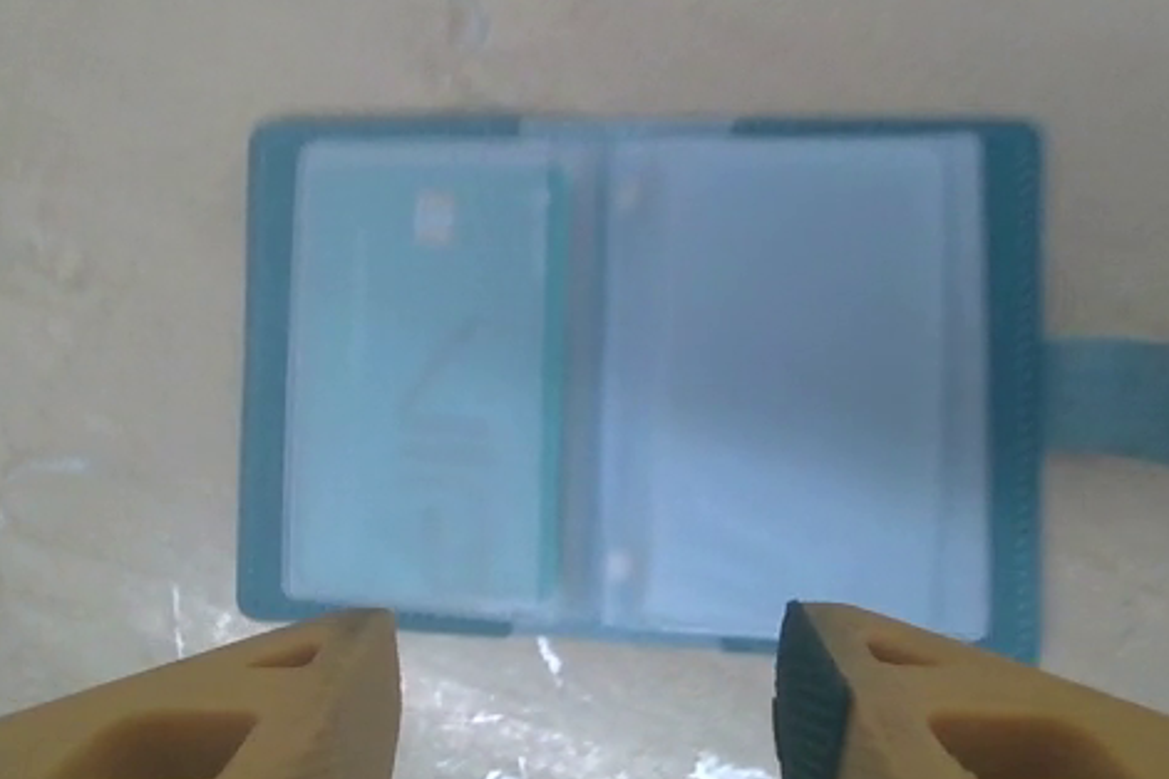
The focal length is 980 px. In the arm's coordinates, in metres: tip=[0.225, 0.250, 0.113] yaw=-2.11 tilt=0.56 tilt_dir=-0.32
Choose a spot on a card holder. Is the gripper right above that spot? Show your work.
Card holder: at (631, 380)
Going straight down, the gripper lands at: (664, 511)
Offset right in the picture ≈ -0.006 m
Offset up in the picture ≈ 0.026 m
Picture right, in the arm's axes = (cos(yaw), sin(yaw)) = (cos(-2.11), sin(-2.11)) = (-0.513, -0.858)
Picture up, in the arm's axes = (-sin(yaw), cos(yaw)) = (0.858, -0.513)
Move = offset right × picture right + offset up × picture up = -0.006 × (-0.513, -0.858) + 0.026 × (0.858, -0.513) = (0.025, -0.008) m
Goal = tip + move = (0.225, 0.250) + (0.025, -0.008) = (0.250, 0.242) m
Distance to move = √(0.025² + (-0.008)²) = 0.026 m
Lined up (within 0.02 m)? 0.026 ≥ 0.02, so no
